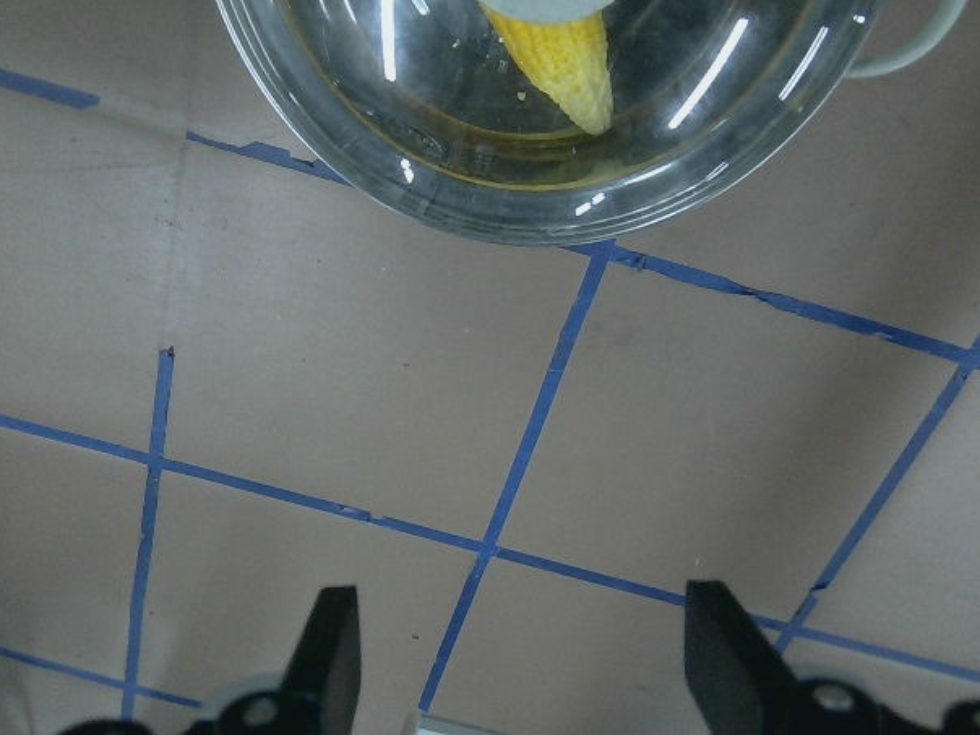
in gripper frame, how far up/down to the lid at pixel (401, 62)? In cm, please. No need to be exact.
up: 17
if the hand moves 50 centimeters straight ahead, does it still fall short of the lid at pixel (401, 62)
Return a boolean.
false
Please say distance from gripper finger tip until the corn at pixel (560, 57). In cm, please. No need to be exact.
19
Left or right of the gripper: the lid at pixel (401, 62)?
left
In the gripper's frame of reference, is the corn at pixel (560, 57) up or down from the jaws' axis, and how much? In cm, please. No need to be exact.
up: 14
